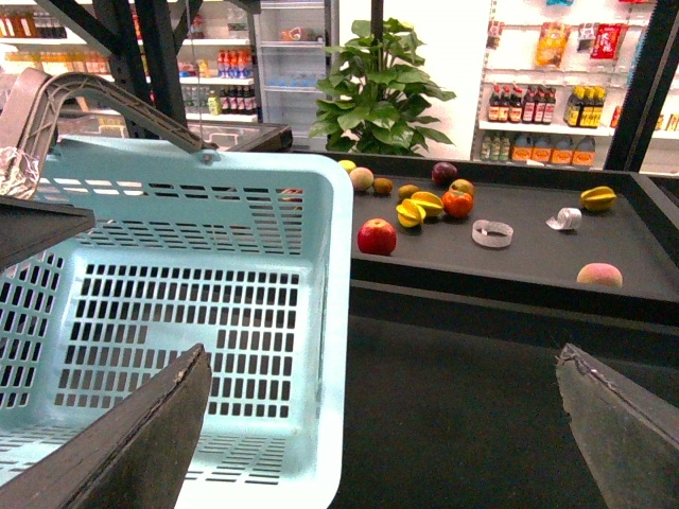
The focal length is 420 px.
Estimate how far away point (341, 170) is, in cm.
32.7
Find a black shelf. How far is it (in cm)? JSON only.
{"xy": [509, 260], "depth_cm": 98.4}
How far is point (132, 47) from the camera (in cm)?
71.6
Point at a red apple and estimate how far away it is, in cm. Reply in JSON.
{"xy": [377, 237], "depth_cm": 98.8}
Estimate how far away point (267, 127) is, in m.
1.61
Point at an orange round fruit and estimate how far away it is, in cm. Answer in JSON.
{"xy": [458, 203], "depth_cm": 118.1}
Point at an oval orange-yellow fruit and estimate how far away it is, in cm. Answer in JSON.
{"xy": [599, 274], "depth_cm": 82.3}
